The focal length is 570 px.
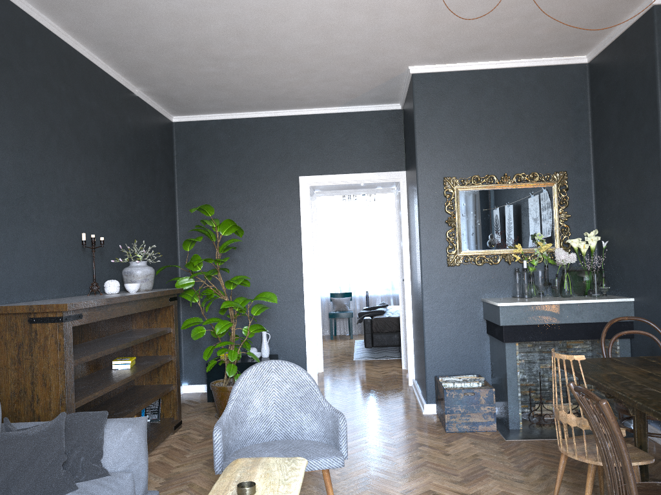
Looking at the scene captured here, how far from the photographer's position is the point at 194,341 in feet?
20.3

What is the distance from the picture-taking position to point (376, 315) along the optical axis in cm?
817

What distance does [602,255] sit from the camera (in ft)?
15.7

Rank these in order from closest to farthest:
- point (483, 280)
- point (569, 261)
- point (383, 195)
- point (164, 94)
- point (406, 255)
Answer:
point (569, 261) → point (483, 280) → point (164, 94) → point (406, 255) → point (383, 195)

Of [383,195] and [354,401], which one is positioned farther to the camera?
[383,195]

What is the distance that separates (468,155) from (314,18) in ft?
5.99

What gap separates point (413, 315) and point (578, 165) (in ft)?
6.97

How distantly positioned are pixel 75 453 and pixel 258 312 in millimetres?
2710

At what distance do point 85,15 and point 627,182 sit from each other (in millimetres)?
3981

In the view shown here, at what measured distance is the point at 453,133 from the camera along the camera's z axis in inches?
195

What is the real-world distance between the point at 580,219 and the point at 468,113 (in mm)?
1318

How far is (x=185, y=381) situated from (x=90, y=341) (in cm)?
229

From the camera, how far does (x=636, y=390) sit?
243cm

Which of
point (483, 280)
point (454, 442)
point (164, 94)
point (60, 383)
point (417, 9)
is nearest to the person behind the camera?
point (60, 383)

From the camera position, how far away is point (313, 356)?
609cm

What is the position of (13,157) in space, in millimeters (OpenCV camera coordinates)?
(-1843, -578, 3333)

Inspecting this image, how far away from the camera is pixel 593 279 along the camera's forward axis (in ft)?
14.7

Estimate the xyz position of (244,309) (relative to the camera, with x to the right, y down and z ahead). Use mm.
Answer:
(-745, 459, 4946)

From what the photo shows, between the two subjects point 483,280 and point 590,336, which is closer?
point 590,336

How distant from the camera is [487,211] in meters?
4.91

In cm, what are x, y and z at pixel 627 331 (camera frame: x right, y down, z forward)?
(179, 45, 345)

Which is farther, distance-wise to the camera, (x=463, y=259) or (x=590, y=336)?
(x=463, y=259)

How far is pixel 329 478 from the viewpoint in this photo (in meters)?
2.85
